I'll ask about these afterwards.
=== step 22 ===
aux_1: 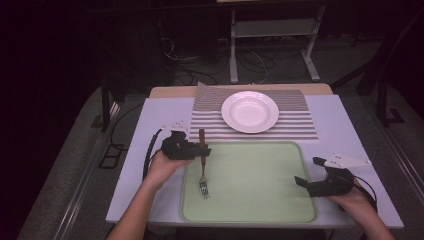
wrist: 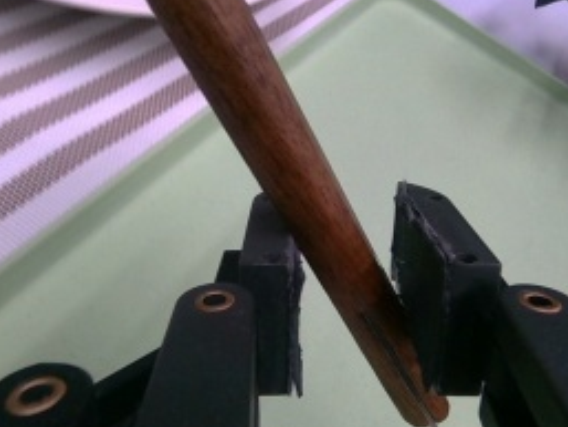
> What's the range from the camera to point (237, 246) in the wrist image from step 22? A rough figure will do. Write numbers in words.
nineteen centimetres
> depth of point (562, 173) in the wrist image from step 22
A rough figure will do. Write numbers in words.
twenty-nine centimetres
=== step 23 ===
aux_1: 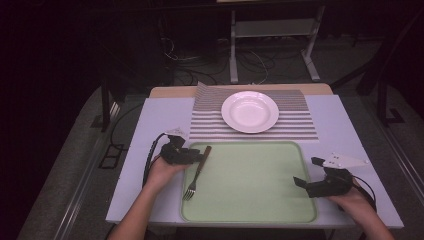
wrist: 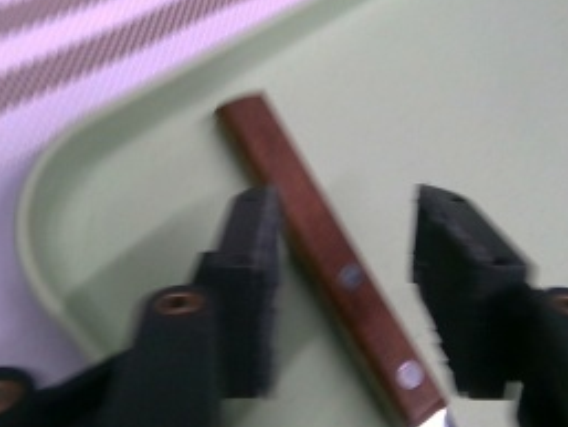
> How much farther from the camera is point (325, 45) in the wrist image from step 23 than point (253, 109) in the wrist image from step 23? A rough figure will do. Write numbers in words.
three centimetres
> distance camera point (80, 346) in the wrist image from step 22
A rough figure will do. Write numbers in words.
fifteen centimetres
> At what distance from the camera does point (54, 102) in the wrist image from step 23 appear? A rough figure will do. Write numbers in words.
fourteen centimetres
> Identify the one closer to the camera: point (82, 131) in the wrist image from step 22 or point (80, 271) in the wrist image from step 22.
point (80, 271) in the wrist image from step 22
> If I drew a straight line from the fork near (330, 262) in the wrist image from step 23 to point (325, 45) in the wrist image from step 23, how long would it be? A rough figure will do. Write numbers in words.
nine centimetres
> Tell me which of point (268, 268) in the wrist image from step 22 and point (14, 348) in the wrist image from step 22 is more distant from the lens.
point (14, 348) in the wrist image from step 22
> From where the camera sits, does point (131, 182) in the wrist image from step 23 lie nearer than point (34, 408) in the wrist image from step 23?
no
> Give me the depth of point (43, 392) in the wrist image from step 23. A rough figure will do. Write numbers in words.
six centimetres
